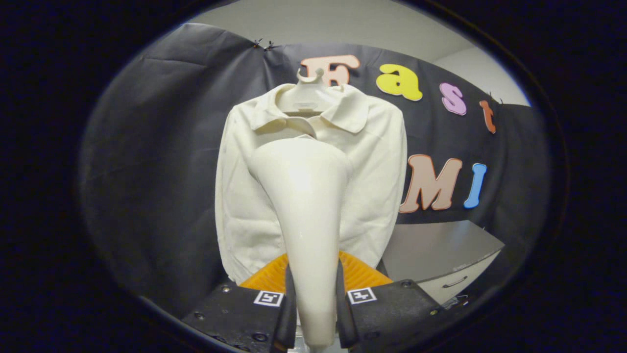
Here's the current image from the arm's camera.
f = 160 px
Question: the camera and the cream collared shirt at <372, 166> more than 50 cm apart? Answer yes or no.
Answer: No.

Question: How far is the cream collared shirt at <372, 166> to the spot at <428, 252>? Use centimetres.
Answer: Somewhere around 34.1 cm.

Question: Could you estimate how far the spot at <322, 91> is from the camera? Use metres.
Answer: 0.265 m, roughly.

